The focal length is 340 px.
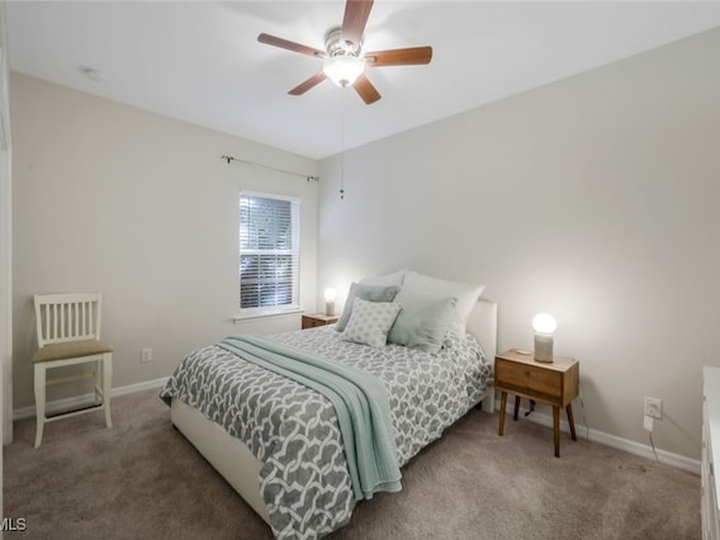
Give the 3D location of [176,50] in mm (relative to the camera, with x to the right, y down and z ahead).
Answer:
(-1211, -1445, 2176)

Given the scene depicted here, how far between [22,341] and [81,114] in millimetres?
1855

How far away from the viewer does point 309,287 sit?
4546 mm

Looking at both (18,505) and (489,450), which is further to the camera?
(489,450)

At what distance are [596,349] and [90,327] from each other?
12.7 ft

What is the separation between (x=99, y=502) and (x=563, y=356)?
303 cm

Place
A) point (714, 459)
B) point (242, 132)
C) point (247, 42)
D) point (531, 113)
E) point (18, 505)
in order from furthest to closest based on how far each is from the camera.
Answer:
point (242, 132)
point (531, 113)
point (247, 42)
point (18, 505)
point (714, 459)

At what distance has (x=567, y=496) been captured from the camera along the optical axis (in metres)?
1.89

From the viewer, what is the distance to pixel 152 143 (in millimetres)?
3069

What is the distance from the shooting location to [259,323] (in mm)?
3954

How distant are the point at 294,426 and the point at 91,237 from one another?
2545mm

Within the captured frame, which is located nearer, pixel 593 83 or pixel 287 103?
pixel 593 83

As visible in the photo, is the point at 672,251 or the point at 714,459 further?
the point at 672,251

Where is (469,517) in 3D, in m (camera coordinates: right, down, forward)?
(0.53, 1.23, 1.71)

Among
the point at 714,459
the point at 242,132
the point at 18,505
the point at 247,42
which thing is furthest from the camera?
the point at 242,132

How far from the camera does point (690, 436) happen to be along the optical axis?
2.17m

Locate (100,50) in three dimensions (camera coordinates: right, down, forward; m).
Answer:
(-1.72, -1.45, 2.17)

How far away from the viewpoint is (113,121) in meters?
2.84

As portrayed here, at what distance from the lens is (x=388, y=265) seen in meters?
3.75

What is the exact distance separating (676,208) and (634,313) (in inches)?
27.7

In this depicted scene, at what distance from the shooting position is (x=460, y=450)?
2.29 m

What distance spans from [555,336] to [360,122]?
8.42 feet

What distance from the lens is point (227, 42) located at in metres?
2.11
